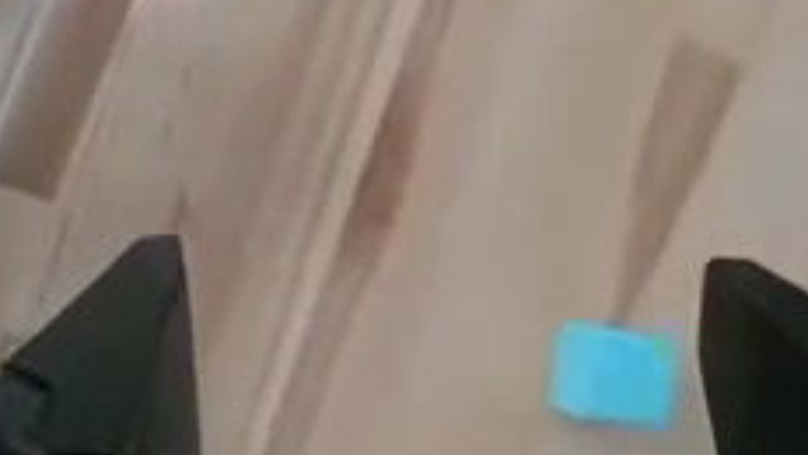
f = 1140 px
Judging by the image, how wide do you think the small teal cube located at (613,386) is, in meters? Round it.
0.03 m
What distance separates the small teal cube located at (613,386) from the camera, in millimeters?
377 mm
